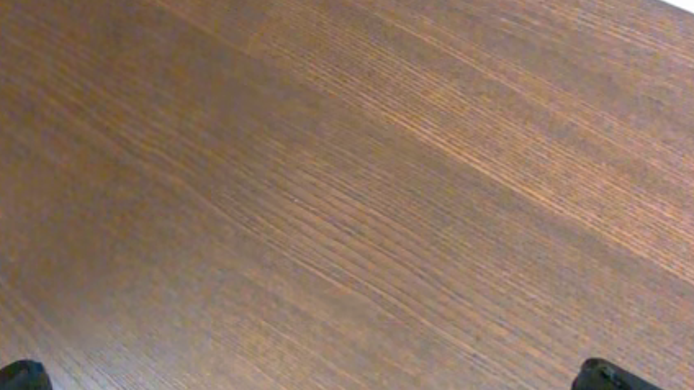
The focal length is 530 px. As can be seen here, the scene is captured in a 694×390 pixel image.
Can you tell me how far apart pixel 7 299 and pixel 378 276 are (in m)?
0.262

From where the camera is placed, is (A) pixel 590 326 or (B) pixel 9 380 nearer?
(B) pixel 9 380

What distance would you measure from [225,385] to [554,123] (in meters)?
0.266

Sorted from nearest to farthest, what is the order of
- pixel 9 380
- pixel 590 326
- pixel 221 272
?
pixel 9 380
pixel 590 326
pixel 221 272

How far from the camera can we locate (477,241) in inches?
13.13

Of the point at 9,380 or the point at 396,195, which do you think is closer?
the point at 9,380

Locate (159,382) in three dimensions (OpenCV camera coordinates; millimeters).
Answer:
(-123, 123, 342)

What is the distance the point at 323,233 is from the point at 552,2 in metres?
0.210

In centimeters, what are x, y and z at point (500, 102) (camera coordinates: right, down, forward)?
(9.7, -5.9, 34.4)

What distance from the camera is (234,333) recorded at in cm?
34.1

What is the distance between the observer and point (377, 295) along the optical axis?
33.5cm

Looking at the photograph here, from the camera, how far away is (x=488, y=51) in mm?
349

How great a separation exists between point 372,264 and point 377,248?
0.011 m

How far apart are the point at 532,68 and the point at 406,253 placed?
0.142 m

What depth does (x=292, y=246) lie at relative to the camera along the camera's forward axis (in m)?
0.345

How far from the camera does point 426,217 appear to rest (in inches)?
13.34

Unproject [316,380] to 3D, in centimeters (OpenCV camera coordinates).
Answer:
(-1.9, 11.7, 33.2)

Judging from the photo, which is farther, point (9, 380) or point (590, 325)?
point (590, 325)

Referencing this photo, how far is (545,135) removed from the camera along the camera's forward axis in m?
0.338

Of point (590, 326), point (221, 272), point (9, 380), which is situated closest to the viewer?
point (9, 380)

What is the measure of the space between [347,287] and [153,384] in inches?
5.68

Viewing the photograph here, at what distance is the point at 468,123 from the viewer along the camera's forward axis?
344 mm

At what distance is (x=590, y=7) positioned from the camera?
0.346m
